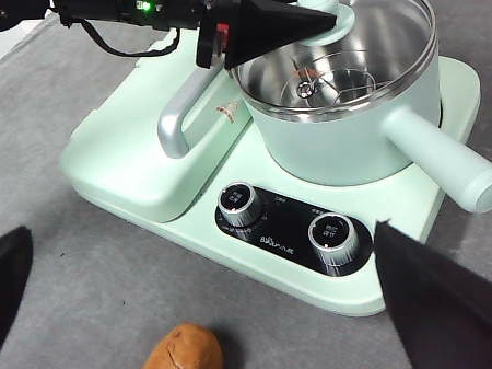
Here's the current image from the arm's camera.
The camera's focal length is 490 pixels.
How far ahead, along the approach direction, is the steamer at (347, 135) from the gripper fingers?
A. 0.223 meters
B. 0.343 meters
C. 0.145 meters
A.
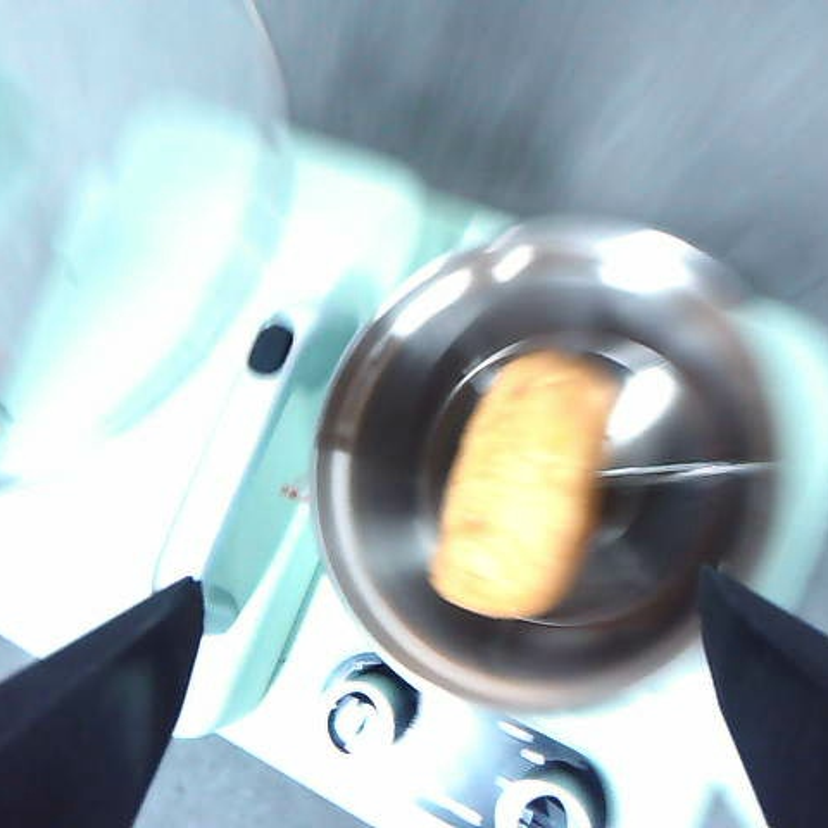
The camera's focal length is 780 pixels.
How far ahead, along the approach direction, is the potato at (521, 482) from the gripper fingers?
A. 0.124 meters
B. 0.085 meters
A.
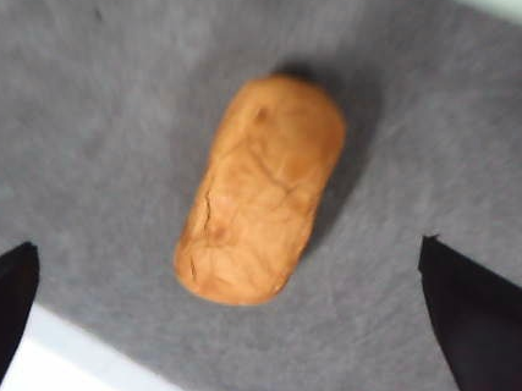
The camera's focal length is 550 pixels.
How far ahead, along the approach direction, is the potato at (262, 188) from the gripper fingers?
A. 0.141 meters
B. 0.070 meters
B.
